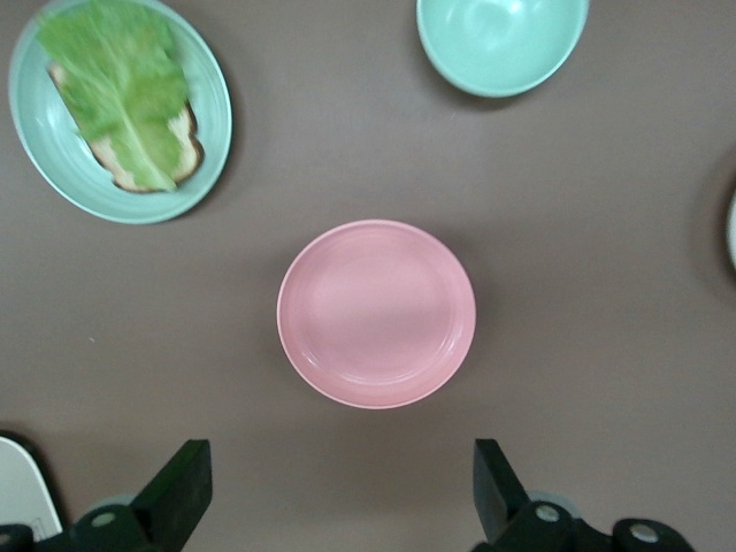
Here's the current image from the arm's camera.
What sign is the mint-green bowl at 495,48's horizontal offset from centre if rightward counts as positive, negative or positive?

Positive.

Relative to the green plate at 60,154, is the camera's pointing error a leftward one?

No.

